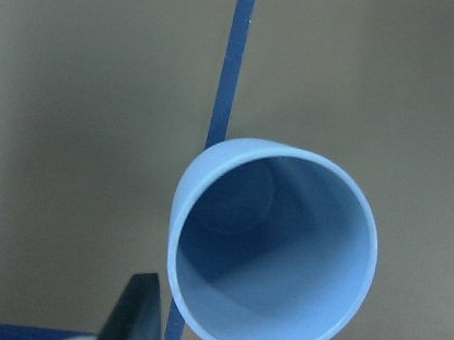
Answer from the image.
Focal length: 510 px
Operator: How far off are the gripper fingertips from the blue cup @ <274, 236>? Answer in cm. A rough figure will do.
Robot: Approximately 11 cm.
